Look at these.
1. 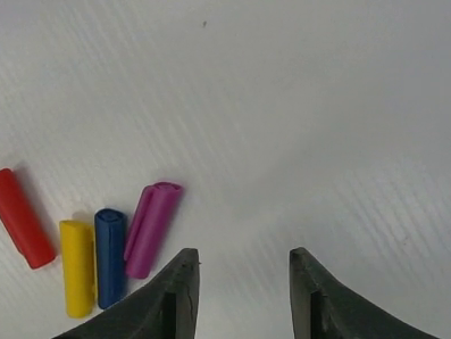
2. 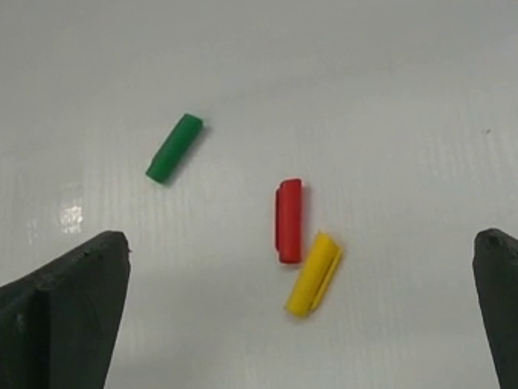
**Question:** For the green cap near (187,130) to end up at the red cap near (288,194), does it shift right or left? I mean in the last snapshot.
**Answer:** right

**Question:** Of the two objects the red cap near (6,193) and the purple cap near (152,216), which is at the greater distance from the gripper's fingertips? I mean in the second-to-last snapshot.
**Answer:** red cap

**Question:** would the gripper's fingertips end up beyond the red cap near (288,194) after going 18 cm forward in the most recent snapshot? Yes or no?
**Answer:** yes

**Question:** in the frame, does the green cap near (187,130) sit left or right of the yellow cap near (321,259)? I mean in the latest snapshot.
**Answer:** left

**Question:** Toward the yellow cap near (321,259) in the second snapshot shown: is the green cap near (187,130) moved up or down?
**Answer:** down

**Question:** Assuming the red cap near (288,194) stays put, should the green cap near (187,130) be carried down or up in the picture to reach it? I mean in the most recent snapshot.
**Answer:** down

